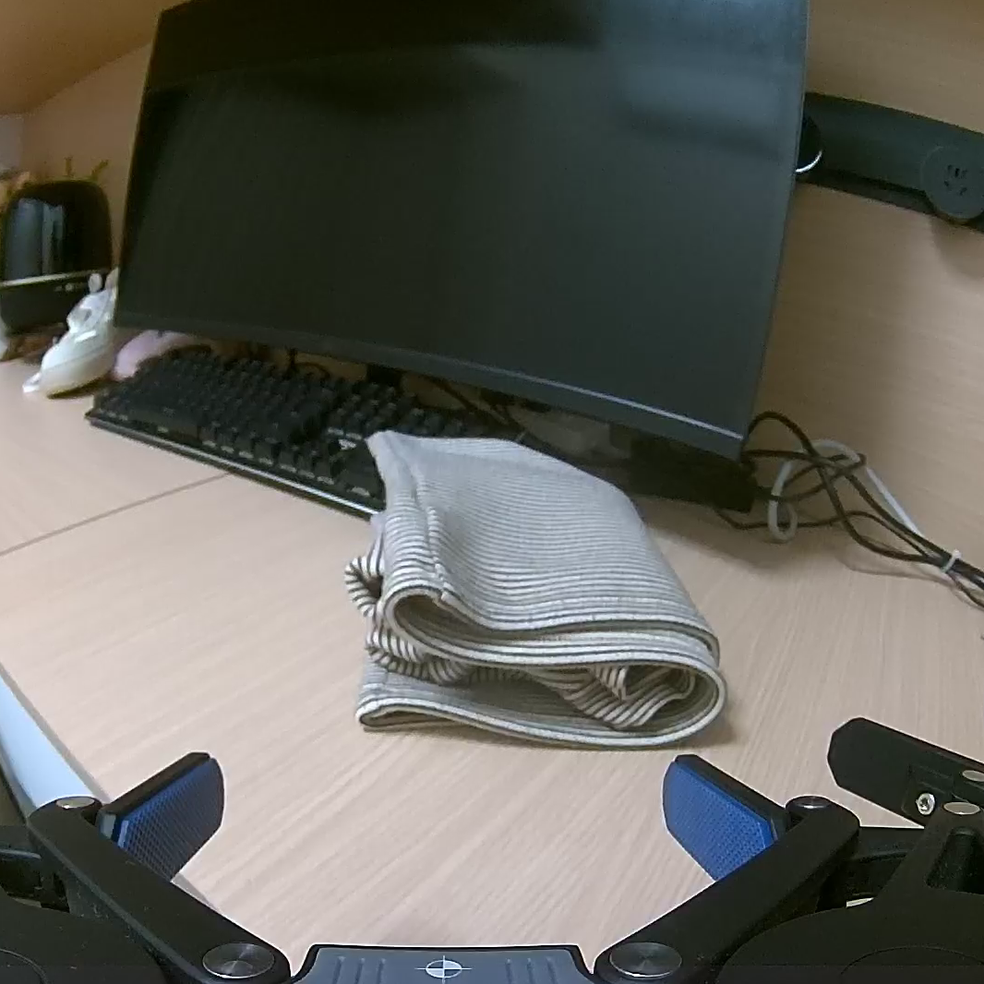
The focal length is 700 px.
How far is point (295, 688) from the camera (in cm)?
32.1
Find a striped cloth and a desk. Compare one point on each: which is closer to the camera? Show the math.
Striped cloth: at (532, 584), depth ~ 29.5 cm
Desk: at (144, 612), depth ~ 36.8 cm
Comparison: 29.5 < 36.8
Closer: striped cloth
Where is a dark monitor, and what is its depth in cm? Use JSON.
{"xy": [458, 197], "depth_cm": 45.7}
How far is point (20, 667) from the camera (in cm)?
31.6
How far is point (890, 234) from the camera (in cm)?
42.6
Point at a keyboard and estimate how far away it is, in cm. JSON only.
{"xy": [255, 418], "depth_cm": 56.7}
